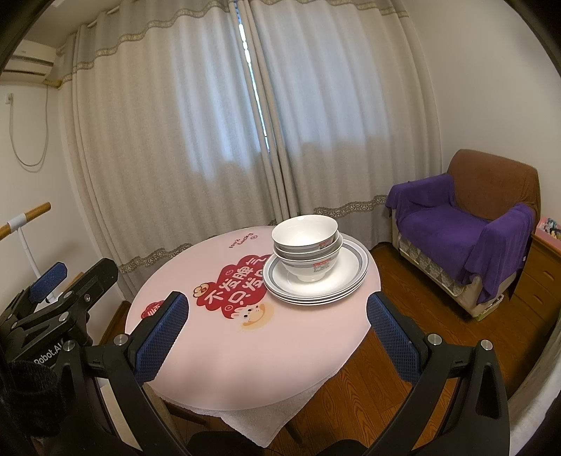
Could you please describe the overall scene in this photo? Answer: This is an indoor room with a wooden floor, tall light-coloured curtains and a table with a pink cover, on which some dishes are stacked. An armchair draped in fabric stands to the right, next to a wooden cabinet. Black robotic arms and grippers with blue pads are visible in the foreground.
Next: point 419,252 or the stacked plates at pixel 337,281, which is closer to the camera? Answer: the stacked plates at pixel 337,281
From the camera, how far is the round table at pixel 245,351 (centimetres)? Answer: about 27.9 cm
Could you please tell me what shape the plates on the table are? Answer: Round
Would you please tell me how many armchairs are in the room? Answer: There is one armchair in view.
